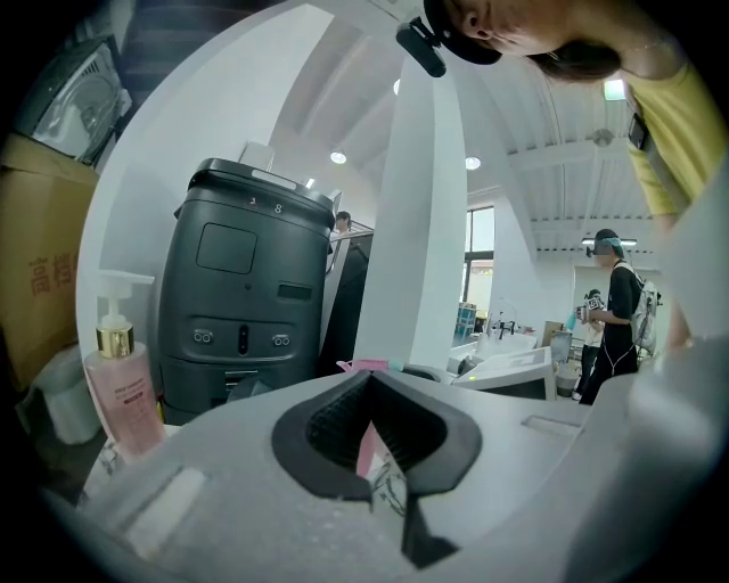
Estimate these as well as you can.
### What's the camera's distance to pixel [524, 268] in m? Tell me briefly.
Somewhere near 3.75 m.

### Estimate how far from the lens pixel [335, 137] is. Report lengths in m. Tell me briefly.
Depth: 4.00 m.

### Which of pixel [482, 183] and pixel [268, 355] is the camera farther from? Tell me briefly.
The farther one is pixel [482, 183].

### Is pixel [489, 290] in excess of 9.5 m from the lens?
no

